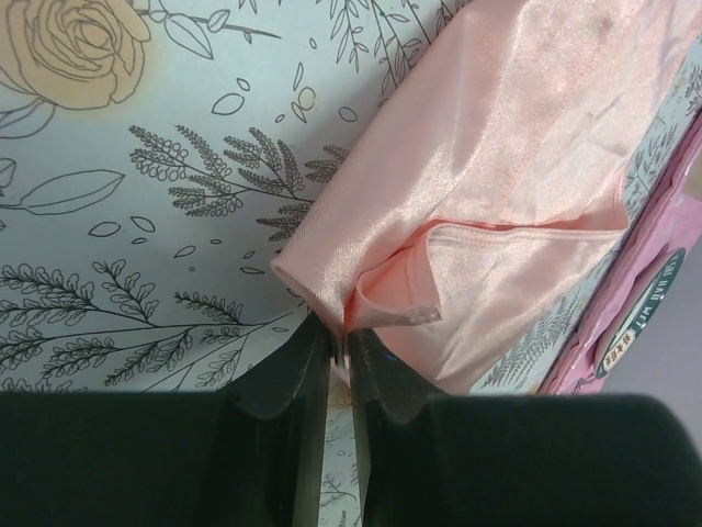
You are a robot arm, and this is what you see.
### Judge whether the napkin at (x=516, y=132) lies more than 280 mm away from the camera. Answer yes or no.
no

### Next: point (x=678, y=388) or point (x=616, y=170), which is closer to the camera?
point (x=616, y=170)

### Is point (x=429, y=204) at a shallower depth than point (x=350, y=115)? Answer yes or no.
no

